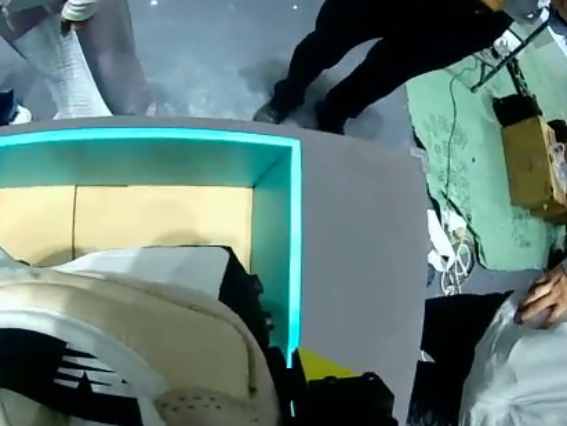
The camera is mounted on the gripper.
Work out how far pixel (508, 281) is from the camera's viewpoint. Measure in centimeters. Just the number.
163.7

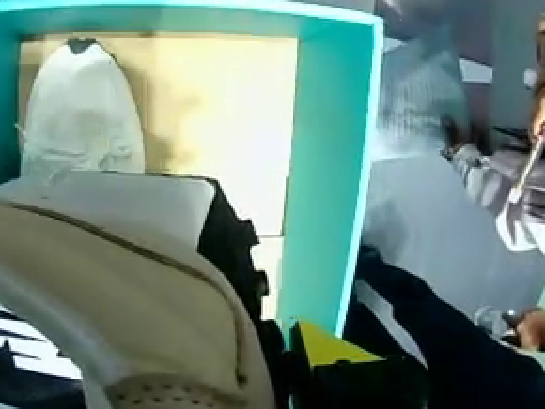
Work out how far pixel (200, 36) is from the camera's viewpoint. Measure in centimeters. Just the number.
34.6

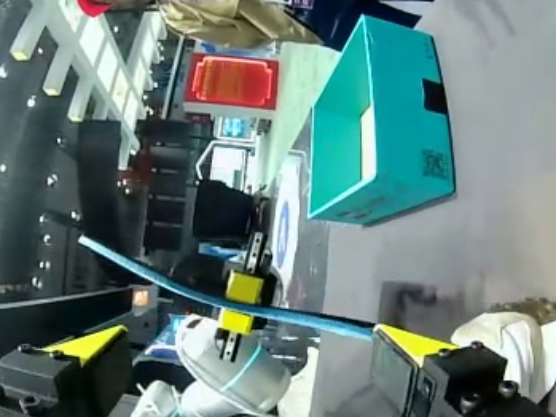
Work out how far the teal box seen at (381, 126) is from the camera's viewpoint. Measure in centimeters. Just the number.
45.1

